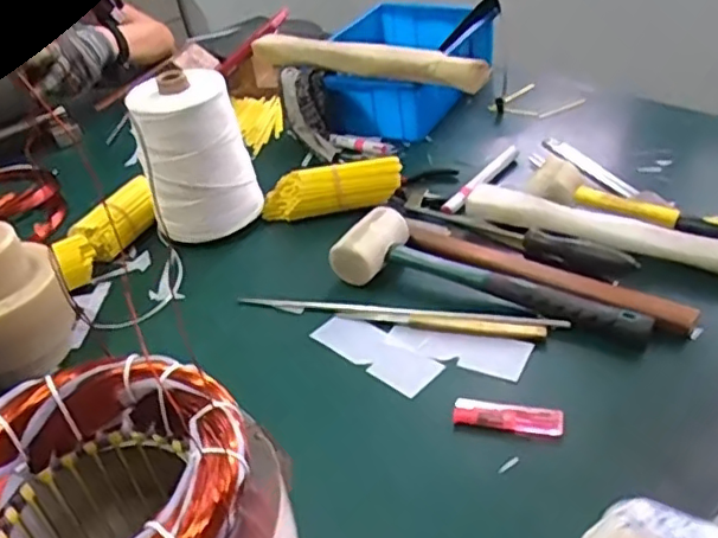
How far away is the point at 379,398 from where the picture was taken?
1.828ft

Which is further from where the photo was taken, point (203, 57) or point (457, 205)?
point (203, 57)

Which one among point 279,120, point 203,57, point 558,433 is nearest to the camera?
point 558,433

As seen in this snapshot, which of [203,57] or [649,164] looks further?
[203,57]

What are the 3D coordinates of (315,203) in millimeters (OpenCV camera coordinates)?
(-47, -71, 754)

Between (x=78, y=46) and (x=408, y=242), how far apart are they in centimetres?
63.5

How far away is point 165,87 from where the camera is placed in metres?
0.70

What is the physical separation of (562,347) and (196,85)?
17.12 inches

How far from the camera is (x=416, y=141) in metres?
0.90

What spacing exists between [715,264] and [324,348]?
13.97 inches

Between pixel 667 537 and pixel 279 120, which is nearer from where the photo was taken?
pixel 667 537

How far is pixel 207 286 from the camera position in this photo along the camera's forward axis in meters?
0.69

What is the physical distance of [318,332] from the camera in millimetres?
624

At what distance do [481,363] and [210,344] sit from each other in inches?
9.64

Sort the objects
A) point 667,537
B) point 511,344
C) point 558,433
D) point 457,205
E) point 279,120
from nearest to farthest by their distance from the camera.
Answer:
point 667,537, point 558,433, point 511,344, point 457,205, point 279,120

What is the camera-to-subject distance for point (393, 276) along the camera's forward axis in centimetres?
66.6

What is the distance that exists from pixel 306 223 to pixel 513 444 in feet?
1.21

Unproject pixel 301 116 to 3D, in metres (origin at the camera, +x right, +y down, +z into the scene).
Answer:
(-0.075, -0.198, 0.902)

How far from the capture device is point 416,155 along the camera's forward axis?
86.8 centimetres

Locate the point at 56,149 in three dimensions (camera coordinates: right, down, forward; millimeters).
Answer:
(-456, -179, 1045)

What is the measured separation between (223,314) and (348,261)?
5.10 inches

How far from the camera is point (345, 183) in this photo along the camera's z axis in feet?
2.47

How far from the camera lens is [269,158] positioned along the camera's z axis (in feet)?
3.11
